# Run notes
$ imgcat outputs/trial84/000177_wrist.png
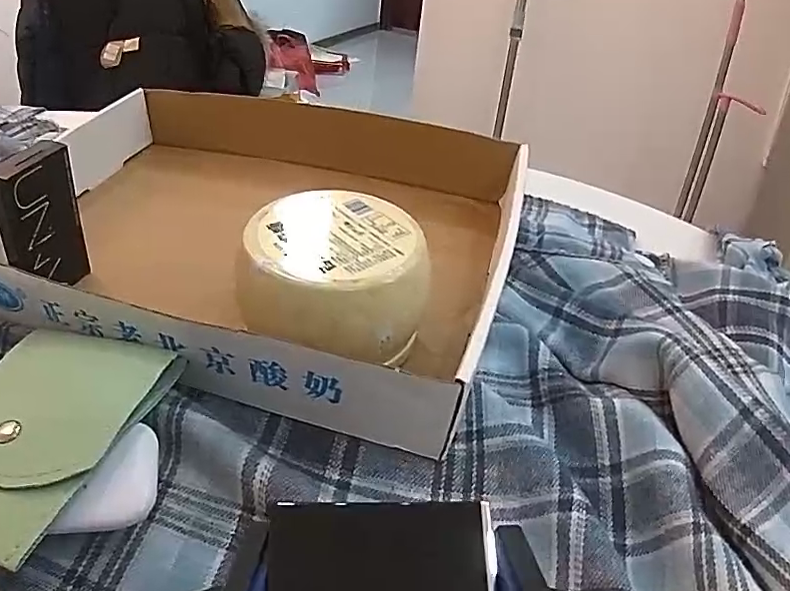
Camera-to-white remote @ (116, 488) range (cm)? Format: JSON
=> {"estimate_cm": 16.3}
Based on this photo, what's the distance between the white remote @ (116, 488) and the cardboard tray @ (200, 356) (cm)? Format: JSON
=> {"estimate_cm": 5.8}
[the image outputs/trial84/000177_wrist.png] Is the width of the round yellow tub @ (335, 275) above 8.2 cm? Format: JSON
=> {"estimate": false}
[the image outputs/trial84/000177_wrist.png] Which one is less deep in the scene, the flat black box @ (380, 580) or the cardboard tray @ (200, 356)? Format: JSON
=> {"estimate": "flat black box"}
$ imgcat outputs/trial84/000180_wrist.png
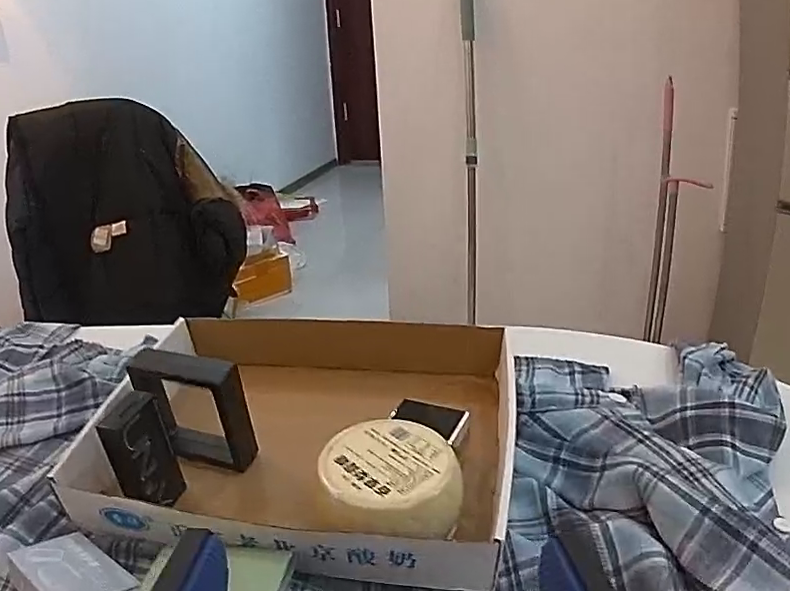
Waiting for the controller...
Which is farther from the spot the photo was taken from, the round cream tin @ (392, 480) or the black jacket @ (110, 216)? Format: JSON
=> {"estimate": "black jacket"}
